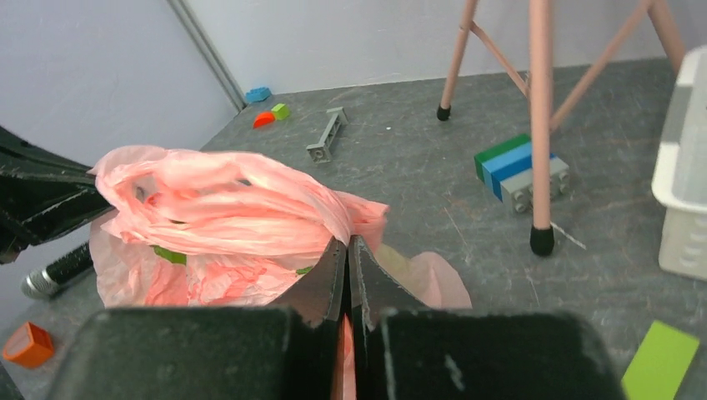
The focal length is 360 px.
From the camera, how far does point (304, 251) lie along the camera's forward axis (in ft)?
0.512

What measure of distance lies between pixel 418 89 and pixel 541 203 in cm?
39.0

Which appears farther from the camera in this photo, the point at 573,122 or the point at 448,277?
the point at 573,122

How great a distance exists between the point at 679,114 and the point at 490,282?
0.650ft

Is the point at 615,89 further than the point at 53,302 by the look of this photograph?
No

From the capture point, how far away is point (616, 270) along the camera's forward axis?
29.4 cm

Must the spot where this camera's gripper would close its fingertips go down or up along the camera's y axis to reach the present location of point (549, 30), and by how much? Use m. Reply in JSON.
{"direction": "up", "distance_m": 0.147}

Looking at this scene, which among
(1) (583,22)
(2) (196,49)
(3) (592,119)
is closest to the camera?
(3) (592,119)

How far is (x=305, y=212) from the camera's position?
14.9 centimetres

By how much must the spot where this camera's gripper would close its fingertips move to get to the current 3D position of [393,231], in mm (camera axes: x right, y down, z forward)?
(49, 17, 267)

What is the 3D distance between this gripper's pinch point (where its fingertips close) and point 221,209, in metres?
0.066

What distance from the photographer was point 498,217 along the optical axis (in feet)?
1.238

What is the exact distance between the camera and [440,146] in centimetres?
50.0

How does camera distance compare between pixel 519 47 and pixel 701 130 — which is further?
pixel 519 47

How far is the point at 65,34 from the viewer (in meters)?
0.658

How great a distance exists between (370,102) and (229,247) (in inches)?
21.70

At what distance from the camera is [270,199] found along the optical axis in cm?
15.5

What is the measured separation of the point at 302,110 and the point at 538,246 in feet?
1.860

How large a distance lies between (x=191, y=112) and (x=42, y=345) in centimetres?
56.9

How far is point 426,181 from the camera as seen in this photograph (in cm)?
45.8

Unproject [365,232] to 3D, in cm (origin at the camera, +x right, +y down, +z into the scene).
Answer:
(0.6, 1.3, 14.7)

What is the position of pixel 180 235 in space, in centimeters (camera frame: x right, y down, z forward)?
(-8.7, 1.7, 18.3)

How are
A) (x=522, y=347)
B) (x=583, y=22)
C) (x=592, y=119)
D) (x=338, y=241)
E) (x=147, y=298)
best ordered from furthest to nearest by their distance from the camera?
1. (x=583, y=22)
2. (x=592, y=119)
3. (x=147, y=298)
4. (x=338, y=241)
5. (x=522, y=347)

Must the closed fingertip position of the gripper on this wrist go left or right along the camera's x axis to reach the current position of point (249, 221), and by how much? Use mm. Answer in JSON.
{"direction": "left", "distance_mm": 46}

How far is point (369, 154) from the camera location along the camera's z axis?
54.9 cm

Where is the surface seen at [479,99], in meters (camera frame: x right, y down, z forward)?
(0.195, -0.156, 0.548)

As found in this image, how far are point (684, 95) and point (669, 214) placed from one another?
12.3 cm
